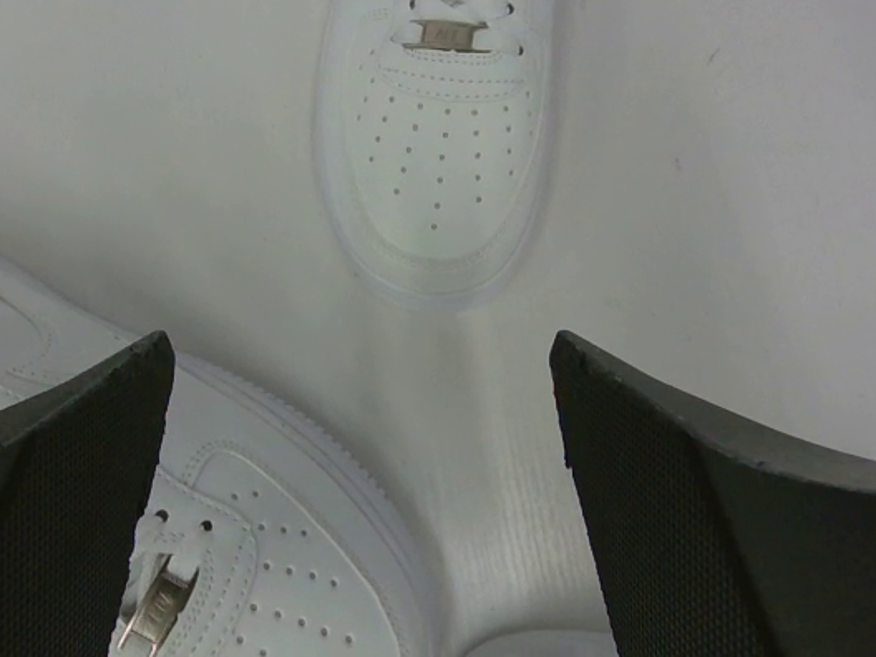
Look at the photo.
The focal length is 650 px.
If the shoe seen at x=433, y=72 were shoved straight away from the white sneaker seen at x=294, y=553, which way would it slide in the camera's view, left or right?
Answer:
right
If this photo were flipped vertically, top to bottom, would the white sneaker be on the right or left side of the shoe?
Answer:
left
